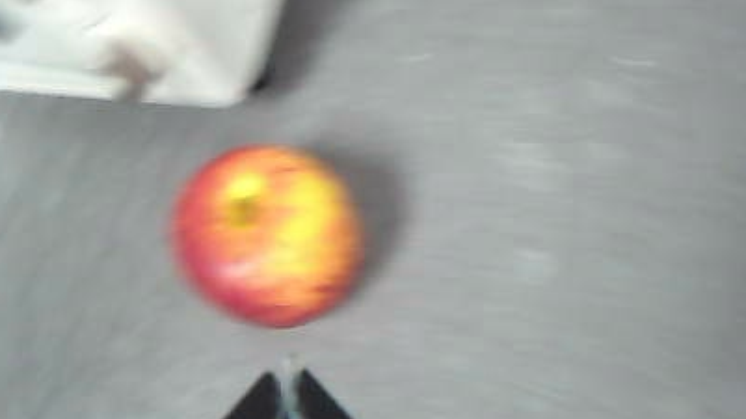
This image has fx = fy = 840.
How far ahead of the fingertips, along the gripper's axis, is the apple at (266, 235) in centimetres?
approximately 18.8 centimetres
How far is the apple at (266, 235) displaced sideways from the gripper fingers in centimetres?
left by 0.8 centimetres
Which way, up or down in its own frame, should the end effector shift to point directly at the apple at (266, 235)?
down
